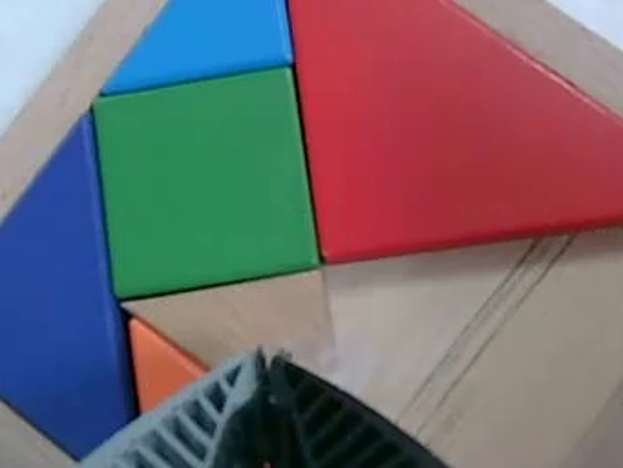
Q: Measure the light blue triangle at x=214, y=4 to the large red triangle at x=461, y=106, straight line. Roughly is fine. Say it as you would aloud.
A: Five centimetres
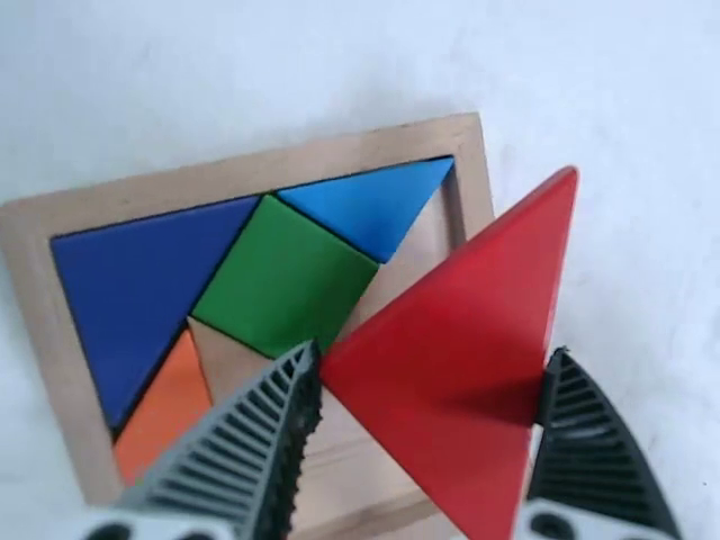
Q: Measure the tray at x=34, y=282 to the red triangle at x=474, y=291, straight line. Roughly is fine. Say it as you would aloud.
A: Ten centimetres
